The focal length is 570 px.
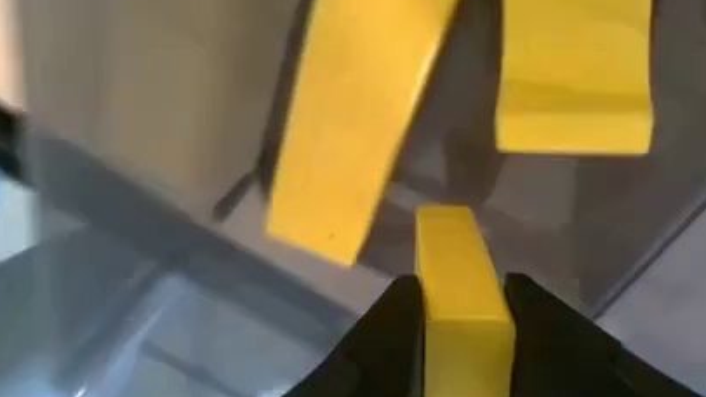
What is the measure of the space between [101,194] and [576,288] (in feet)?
0.55

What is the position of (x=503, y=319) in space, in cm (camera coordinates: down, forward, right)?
(1.8, 8.4, 2.3)

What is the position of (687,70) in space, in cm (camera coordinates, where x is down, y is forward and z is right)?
(-3.1, 12.8, 8.1)

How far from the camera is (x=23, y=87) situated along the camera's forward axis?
17.6 centimetres

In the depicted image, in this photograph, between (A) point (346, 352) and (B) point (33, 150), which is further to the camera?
(B) point (33, 150)

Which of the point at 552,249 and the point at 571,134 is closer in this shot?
the point at 571,134

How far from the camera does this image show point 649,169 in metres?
0.15

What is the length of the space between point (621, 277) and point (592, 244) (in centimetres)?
1.6

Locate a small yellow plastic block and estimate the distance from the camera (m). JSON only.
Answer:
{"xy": [463, 331], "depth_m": 0.084}

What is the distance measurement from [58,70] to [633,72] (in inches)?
6.08

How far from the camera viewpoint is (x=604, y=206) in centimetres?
15.7

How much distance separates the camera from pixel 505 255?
180mm

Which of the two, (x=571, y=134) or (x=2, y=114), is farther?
(x=2, y=114)

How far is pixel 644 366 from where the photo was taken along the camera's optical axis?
0.212 ft

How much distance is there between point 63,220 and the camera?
221 mm

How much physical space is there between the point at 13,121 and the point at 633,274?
20.0 centimetres

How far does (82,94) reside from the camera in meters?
0.18

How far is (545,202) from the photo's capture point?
0.537 ft
